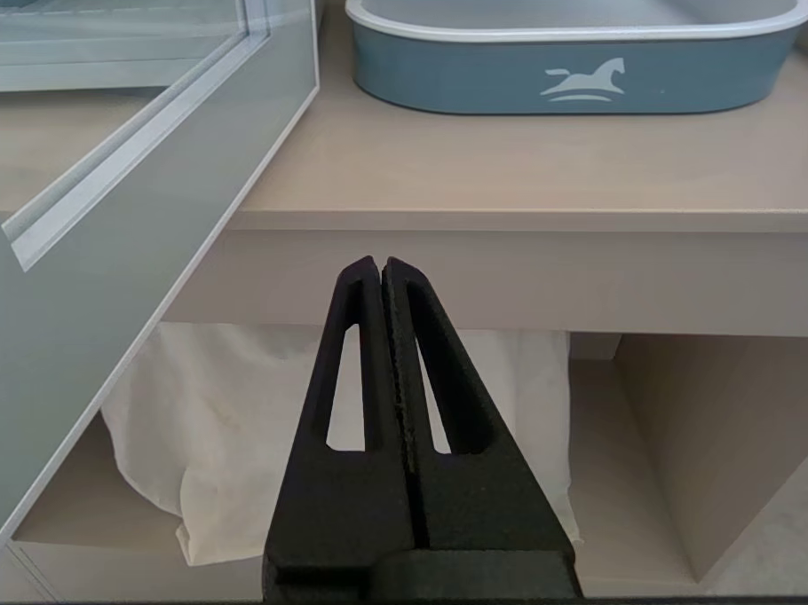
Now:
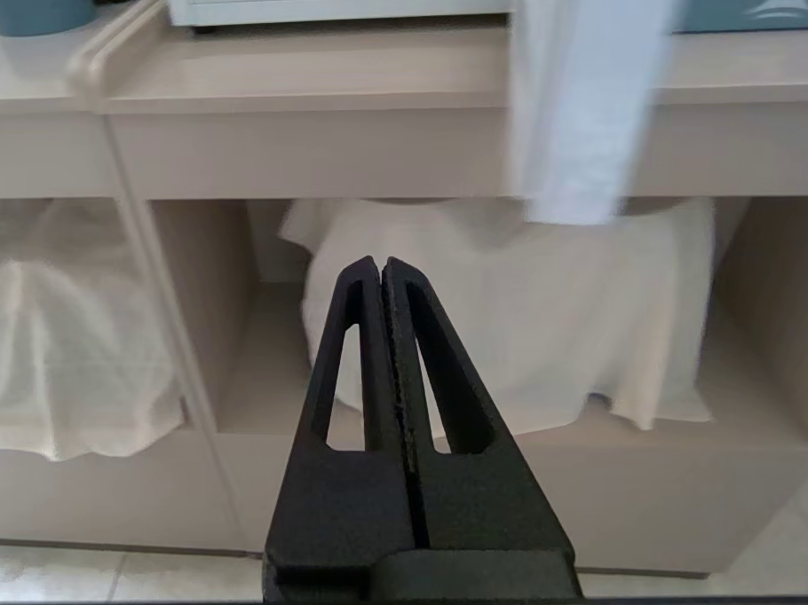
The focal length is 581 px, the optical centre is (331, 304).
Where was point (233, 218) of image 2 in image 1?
hidden
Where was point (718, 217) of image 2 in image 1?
hidden
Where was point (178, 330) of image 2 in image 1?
out of view
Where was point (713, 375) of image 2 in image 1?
[593, 480]
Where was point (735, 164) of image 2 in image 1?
[508, 300]
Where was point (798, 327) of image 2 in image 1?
[683, 434]
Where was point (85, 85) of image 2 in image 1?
out of view
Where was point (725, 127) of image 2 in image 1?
[480, 260]
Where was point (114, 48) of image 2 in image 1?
out of view
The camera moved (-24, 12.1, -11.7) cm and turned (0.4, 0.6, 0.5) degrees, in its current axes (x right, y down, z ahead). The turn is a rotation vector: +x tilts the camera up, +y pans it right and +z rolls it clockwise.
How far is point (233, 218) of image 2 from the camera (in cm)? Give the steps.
Same point in image 1: hidden, so can't triangulate
Estimated depth ≈ 90.1 cm
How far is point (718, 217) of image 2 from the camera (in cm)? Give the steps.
Same point in image 1: hidden, so can't triangulate
Estimated depth ≈ 91.7 cm
